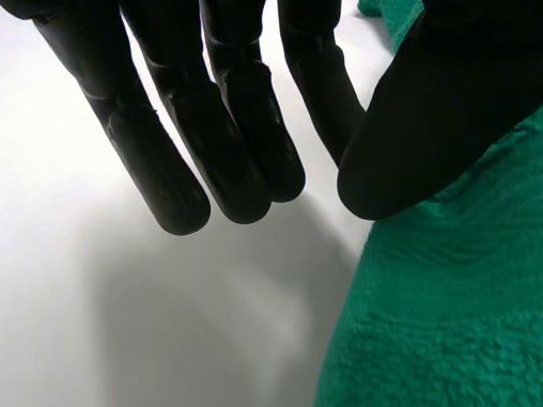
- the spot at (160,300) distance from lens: 222 mm
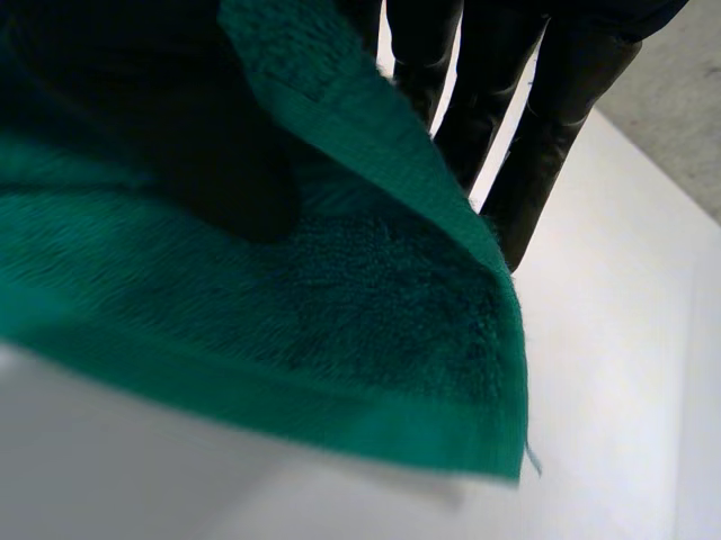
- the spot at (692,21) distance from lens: 499 mm
